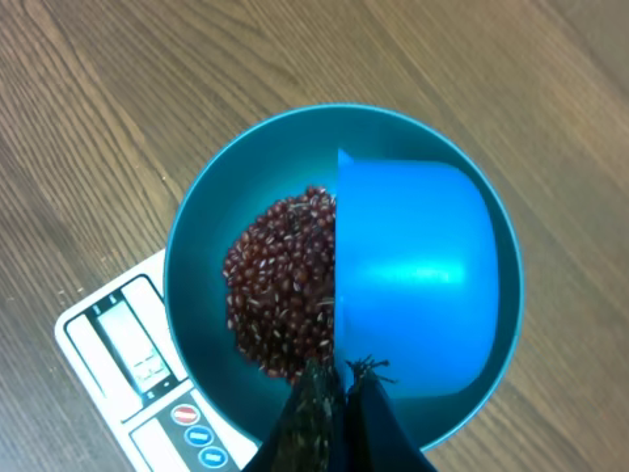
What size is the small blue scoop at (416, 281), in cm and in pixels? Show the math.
Physical size ~ 7.0 cm
Opposite edges: (415, 396), (418, 162)
Apparent size = sqrt((418 - 415)**2 + (396 - 162)**2) = 234 px
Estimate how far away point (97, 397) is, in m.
0.240
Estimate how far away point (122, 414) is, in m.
0.239
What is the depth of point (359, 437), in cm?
6.5
